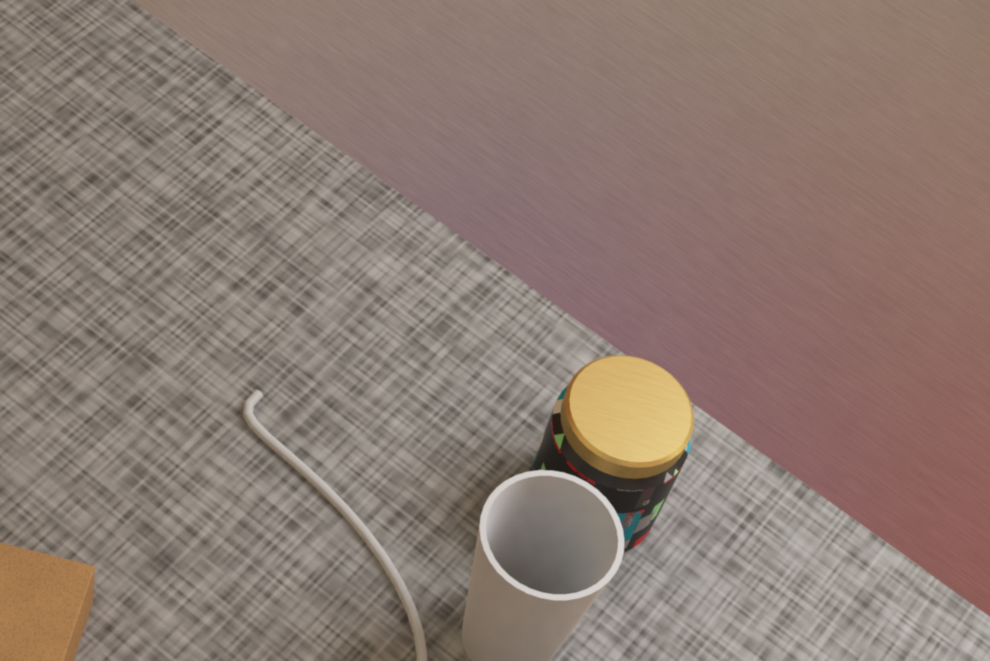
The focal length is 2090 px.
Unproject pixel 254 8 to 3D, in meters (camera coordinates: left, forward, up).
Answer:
(0.286, 2.488, 0.383)

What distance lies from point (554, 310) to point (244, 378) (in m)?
0.189

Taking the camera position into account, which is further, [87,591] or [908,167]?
[908,167]

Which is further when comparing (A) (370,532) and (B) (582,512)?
(A) (370,532)

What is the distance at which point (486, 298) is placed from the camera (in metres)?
1.216

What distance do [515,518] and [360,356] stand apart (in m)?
0.176

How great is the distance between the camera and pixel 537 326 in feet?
3.975

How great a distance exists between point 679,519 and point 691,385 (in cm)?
114.5

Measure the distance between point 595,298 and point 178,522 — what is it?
4.192 feet

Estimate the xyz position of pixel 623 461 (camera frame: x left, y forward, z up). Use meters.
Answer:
(-0.064, 1.053, -0.066)

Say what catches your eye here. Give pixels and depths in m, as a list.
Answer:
- cup (544, 555): 1.072 m

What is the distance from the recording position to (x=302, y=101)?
2419 millimetres

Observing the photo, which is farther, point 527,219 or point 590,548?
point 527,219

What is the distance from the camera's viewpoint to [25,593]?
3.321 feet

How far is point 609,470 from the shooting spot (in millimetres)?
1059

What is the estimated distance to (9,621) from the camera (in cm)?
100.2

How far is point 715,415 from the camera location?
7.468ft

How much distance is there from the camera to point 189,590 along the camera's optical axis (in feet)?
3.528
